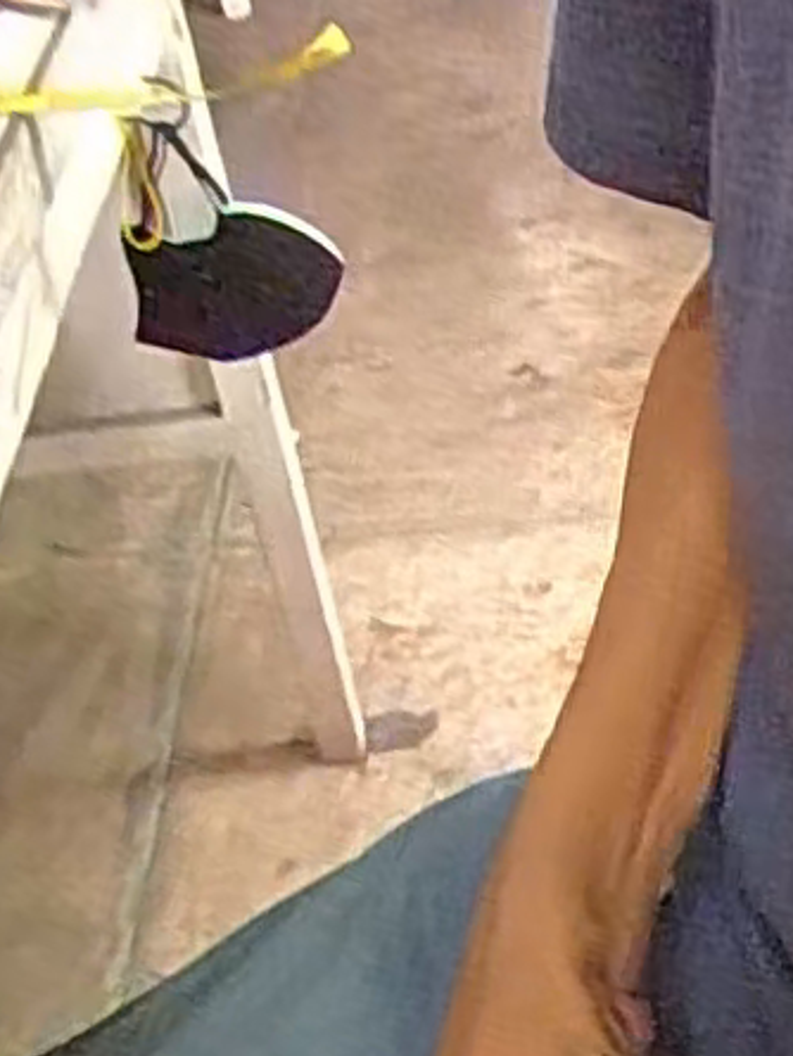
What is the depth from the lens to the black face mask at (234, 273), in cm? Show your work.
Edges: (129, 273), (344, 273)
Physical size across the view ≈ 12.2 cm
Apparent size = 344 - 129 = 215 px
Focal length ≈ 1440 px
Distance = focal length × physical size / apparent size = 1440 × 12.2 / 215 = 81.7 cm
